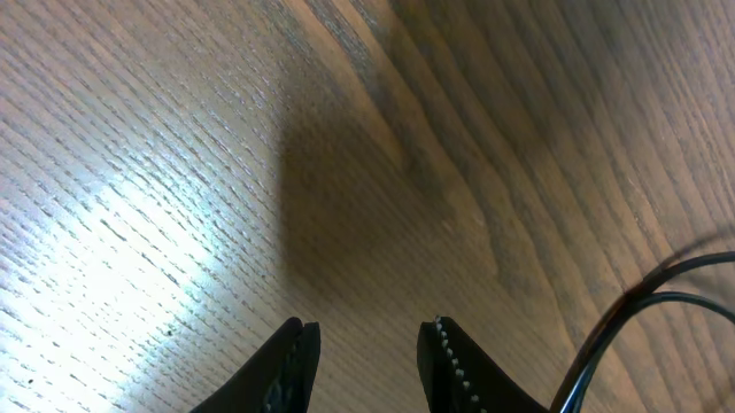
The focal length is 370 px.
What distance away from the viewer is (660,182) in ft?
0.514

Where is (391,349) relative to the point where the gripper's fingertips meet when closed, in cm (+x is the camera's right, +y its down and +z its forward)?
(0.9, 2.3, 5.2)

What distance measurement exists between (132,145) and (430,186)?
96 millimetres

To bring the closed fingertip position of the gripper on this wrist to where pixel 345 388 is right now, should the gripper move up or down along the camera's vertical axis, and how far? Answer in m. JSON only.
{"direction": "down", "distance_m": 0.038}

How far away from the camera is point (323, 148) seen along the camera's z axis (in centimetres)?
12.3

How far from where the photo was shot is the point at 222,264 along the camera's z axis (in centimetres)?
12.5

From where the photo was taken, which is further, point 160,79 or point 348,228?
point 348,228

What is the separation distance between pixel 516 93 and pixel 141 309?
0.487 feet

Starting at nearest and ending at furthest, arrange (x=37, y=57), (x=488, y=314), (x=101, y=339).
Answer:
(x=37, y=57) < (x=101, y=339) < (x=488, y=314)

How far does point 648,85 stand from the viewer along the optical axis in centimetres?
14.4

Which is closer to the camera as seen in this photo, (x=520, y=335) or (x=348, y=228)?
(x=348, y=228)

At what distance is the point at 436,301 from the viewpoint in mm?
147

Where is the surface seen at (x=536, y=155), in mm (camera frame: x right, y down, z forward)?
(63, -20, 141)

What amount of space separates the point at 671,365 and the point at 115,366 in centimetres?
24.8

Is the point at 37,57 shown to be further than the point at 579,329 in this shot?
No

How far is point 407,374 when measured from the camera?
15.2 cm

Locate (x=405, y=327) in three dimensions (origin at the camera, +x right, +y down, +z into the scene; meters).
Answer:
(0.014, 0.047, 0.146)

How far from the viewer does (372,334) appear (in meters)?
0.144

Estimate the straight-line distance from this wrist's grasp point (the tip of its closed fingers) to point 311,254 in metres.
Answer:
0.044

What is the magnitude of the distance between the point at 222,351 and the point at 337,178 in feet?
0.244

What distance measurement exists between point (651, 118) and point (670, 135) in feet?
0.043

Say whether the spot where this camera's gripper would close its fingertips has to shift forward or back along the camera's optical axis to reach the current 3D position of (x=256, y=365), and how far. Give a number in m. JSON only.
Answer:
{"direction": "back", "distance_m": 0.028}

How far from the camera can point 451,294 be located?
0.483ft

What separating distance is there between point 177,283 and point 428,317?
0.092 m

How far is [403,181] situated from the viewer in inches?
5.18

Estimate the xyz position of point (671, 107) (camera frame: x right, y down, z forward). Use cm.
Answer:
(12.1, -4.0, 14.9)

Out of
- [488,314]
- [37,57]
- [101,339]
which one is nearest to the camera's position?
[37,57]
